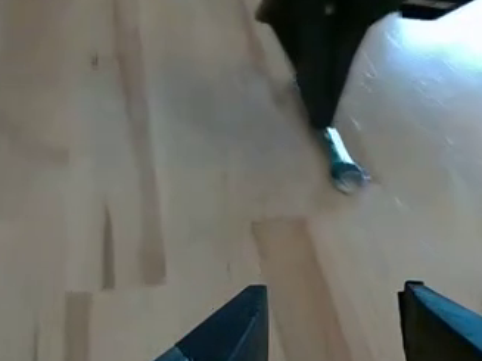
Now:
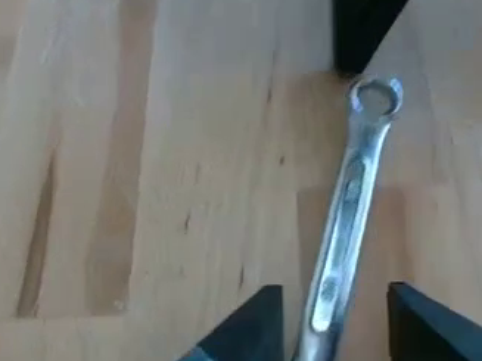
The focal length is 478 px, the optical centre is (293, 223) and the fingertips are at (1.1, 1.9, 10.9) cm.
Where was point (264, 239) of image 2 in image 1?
[238, 247]
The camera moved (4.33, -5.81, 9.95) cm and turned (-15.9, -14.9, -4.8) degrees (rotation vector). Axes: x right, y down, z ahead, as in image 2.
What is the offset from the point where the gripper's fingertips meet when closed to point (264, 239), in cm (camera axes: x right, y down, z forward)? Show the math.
In image 1: (238, 247)
Lens distortion: small
With the camera's turn undone = (238, 247) rotated by (15.9, 14.9, 4.8) degrees = (368, 112)
Parallax in y = 112 − 239 = -127 px
Pixels from centre = 112 − 223 = -111 px
Depth = (focal length × move down − pixels from centre × move ahead) / parallax = (478 × (-5.81) − (-111) × 9.95) / (-127) = (-2777.18 − (-1104.45)) / (-127) = -1672.73 / (-127) = 13.2 cm
Right of the camera = (x − centre x) × depth / focal length = (264 − 293) × 13.2 / 478 = -0.8 cm
Down from the camera = (y − centre y) × depth / focal length = (239 − 223) × 13.2 / 478 = 0.4 cm
From the fingertips = (right, down, depth) − fingertips = (-0.8, 0.4, 13.2) − (1.1, 1.9, 10.9) = (-1.9, -1.5, 2.3) cm
Is that point where the fingertips would close? no
